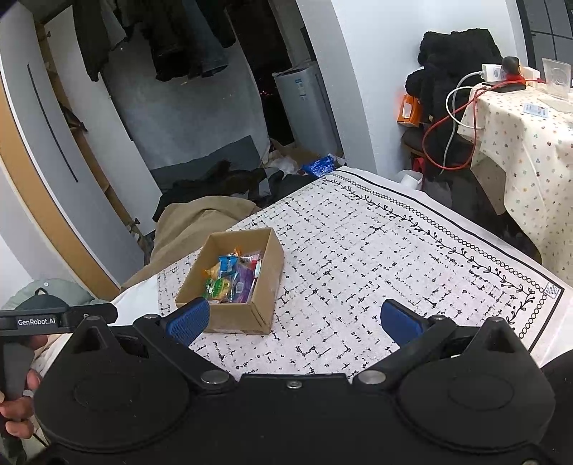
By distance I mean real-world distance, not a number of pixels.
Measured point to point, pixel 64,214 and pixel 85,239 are 0.153 m apart.
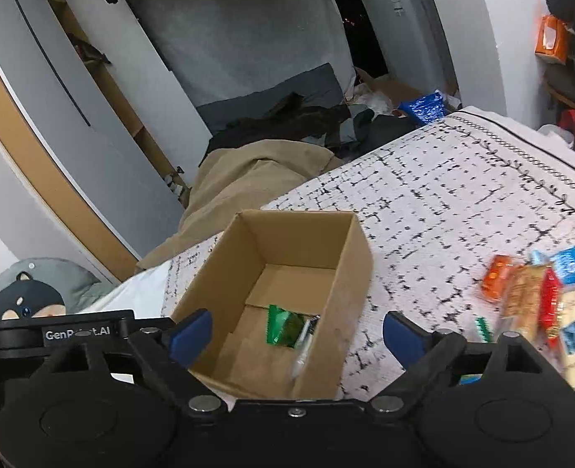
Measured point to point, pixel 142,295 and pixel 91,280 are 0.363 m apart.
